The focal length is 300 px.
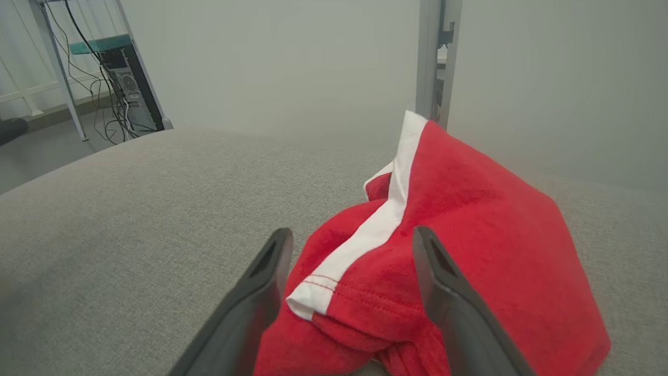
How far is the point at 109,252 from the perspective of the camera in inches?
10.60

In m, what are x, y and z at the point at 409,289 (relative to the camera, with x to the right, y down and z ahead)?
(0.035, 0.046, 0.135)

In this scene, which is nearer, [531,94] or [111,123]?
[531,94]

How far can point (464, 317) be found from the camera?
0.227ft

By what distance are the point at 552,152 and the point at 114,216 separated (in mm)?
703

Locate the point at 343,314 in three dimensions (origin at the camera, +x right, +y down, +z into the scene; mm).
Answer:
(5, 57, 136)

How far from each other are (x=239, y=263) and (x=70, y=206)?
0.26 m

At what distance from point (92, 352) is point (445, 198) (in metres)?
0.24

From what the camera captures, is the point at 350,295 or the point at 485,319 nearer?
the point at 485,319

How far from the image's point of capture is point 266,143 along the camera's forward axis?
478mm

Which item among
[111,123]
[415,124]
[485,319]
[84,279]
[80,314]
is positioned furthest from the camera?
[111,123]

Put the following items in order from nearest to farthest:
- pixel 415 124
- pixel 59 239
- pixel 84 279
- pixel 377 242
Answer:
pixel 377 242
pixel 415 124
pixel 84 279
pixel 59 239

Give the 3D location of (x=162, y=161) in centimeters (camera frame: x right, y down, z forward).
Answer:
(-25.2, -3.9, 44.4)

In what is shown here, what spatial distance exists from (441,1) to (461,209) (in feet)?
1.73

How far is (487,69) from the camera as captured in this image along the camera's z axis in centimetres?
54.4

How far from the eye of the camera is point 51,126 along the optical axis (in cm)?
172.5

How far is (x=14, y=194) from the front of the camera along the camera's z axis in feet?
1.37

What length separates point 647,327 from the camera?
0.527 ft

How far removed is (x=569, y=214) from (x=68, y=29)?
1.76m

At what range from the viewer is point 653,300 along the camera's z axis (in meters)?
0.17

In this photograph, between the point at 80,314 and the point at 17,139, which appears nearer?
the point at 80,314

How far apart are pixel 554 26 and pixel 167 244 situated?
2.074ft

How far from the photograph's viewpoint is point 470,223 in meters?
0.15
